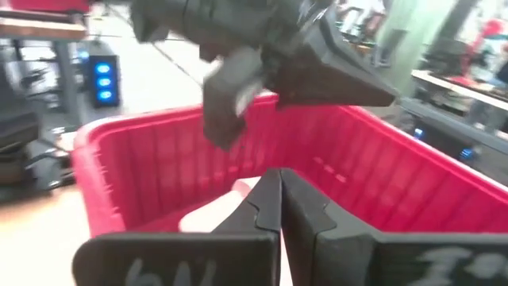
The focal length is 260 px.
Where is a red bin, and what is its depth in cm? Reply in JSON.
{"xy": [152, 169], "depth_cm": 39.9}
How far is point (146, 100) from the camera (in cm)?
263.8
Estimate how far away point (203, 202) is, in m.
0.498
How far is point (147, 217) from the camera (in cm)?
43.3
